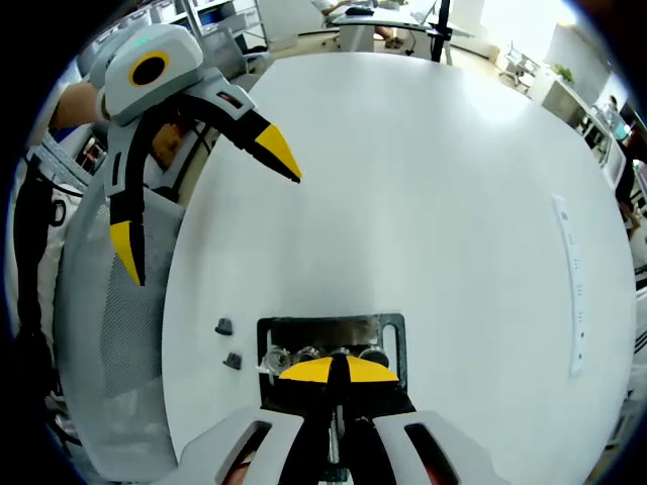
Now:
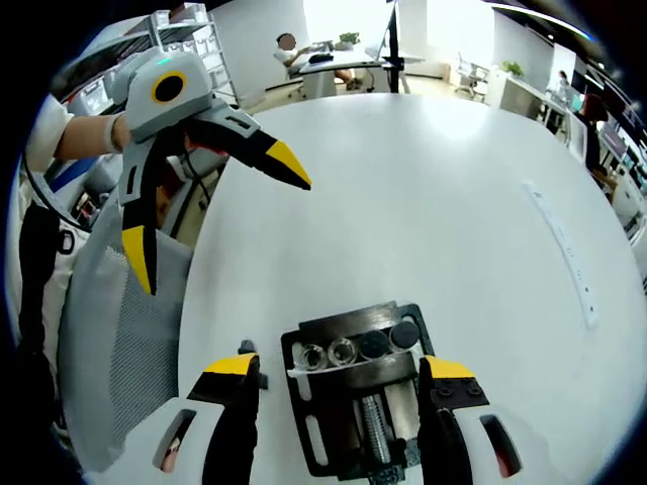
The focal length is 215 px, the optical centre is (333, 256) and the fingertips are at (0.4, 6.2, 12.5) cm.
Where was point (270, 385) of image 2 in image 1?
[243, 367]
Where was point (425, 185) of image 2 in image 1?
[447, 177]
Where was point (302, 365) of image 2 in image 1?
[269, 365]
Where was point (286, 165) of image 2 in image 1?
[275, 155]
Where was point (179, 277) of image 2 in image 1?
[170, 235]
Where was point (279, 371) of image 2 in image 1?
[252, 355]
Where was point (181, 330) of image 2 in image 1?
[168, 293]
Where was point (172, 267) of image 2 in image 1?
[162, 226]
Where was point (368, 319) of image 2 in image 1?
[342, 332]
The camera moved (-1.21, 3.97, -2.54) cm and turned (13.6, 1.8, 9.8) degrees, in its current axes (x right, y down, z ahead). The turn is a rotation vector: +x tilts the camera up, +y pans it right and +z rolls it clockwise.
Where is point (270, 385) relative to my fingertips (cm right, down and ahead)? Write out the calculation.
Same point in image 1: (243, 367)
Lens distortion: significant, but it mostly cancels in the depth
With the camera's turn undone = (243, 367) rotated by (-13.6, -1.8, -9.8) degrees = (247, 463)
Parallax in y = 463 - 385 = 78 px
Pixels from centre = 463 - 256 = 207 px
Depth = (focal length * move down - pixels from centre * move ahead) / parallax = (215 * 3.97 - 207 * (-2.54)) / 78 = (853.55 - (-525.78)) / 78 = 1379.33 / 78 = 17.7 cm
Right of the camera ≈ -6.1 cm
Down from the camera ≈ 12.6 cm
Offset = (right, down, depth) - fingertips = (-6.1, 12.6, 17.7) - (0.4, 6.2, 12.5) = (-6.5, 6.4, 5.2) cm
Would closing now pinch that exact spot? no
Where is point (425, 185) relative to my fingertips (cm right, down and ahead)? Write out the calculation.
Same point in image 1: (447, 177)
Lens distortion: too large to triangulate
Depth by eye ≈ 28.2 cm
Right of the camera ≈ 13.4 cm
Down from the camera ≈ -10.5 cm
Offset = (right, down, depth) - fingertips = (13.4, -10.5, 28.2) - (0.4, 6.2, 12.5) = (13.0, -16.7, 15.7) cm
Would closing now pinch that exact spot? no
